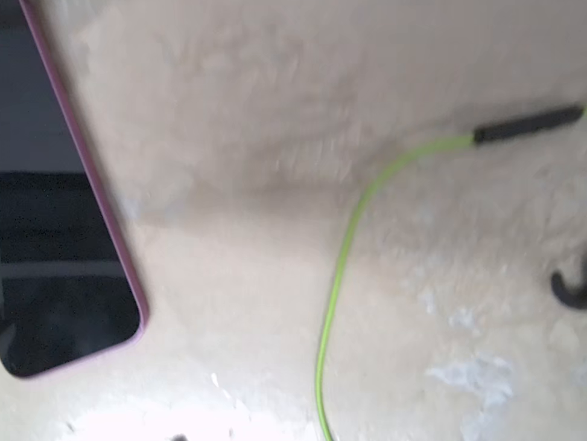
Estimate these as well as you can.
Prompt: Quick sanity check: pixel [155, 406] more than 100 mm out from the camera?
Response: yes

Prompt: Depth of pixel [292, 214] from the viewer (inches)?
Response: 6.7 in from the camera.

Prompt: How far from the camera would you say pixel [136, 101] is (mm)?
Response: Looks like 164 mm.

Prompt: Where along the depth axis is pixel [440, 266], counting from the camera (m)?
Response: Close to 0.174 m.

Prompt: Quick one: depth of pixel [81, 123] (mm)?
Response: 163 mm, roughly.

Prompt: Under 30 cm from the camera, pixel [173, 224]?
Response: yes

